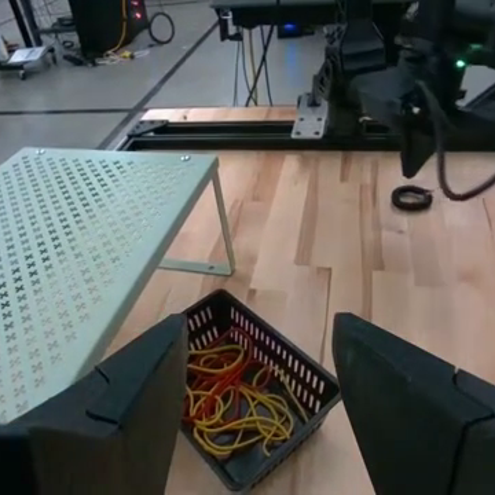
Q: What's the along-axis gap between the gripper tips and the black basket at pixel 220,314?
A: 28.9 centimeters
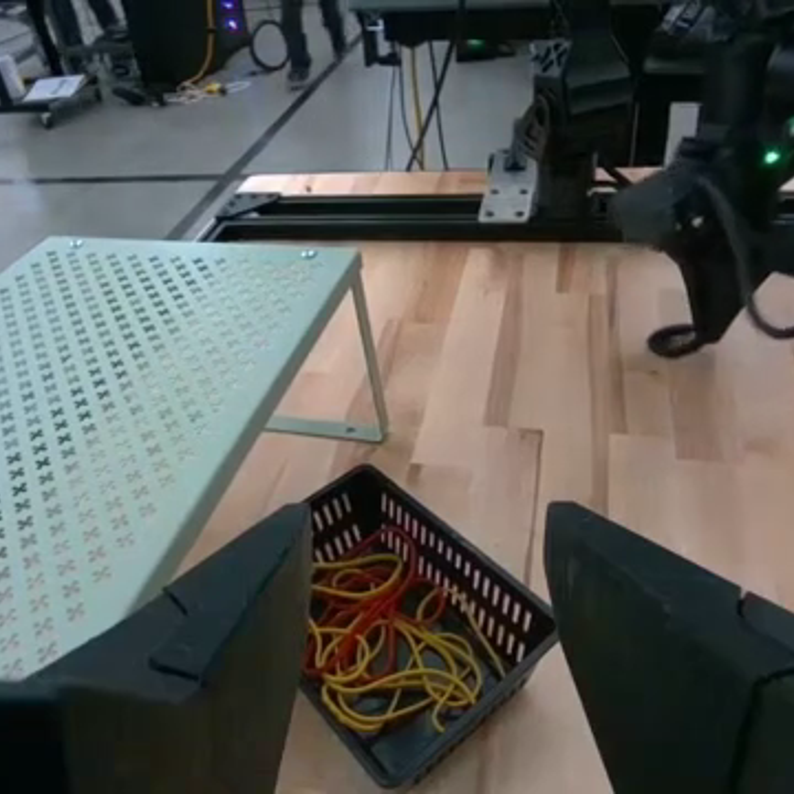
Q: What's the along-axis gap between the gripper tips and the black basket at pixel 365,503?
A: 28.8 centimeters
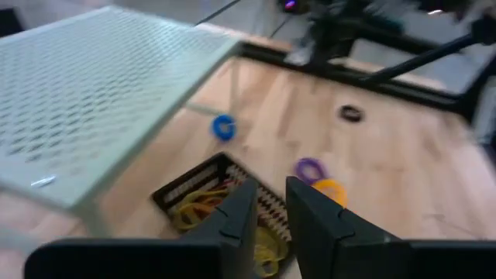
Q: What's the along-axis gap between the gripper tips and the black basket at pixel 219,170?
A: 20.8 centimeters
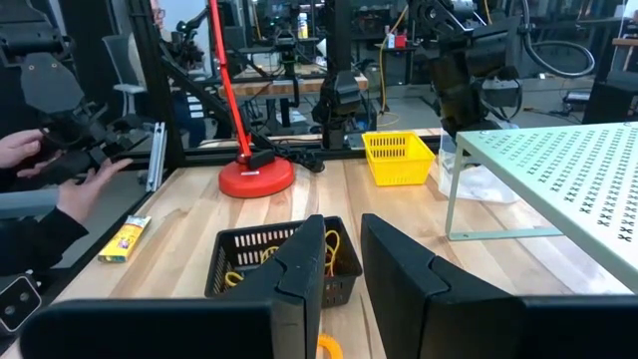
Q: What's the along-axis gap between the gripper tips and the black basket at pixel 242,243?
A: 25.5 centimeters
